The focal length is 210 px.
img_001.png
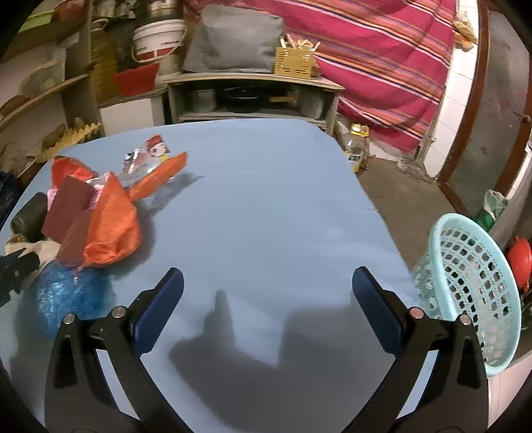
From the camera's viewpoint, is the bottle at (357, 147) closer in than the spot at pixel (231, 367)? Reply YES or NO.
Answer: NO.
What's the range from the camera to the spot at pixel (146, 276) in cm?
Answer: Approx. 15.1 centimetres.
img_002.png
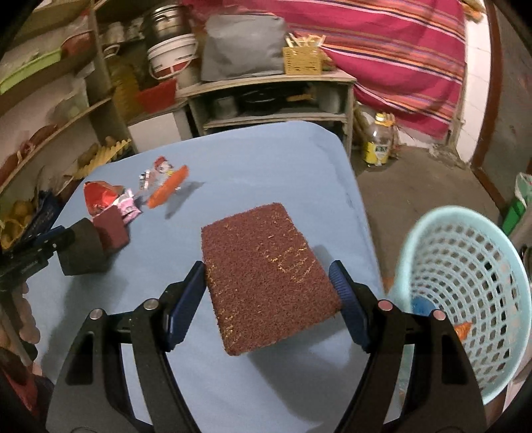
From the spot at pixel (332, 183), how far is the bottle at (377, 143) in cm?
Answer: Approx. 94.3 centimetres.
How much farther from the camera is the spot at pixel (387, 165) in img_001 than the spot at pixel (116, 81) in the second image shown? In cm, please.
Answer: 69.5 centimetres.
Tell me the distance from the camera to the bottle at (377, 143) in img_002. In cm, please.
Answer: Approx. 97.6 centimetres.
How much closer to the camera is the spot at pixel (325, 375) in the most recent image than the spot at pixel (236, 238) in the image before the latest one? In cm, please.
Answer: 7.2 centimetres.
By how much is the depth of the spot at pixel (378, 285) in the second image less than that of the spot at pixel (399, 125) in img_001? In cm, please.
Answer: 99.7 centimetres.
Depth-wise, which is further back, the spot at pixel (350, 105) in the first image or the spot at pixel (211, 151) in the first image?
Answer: The spot at pixel (350, 105) in the first image.
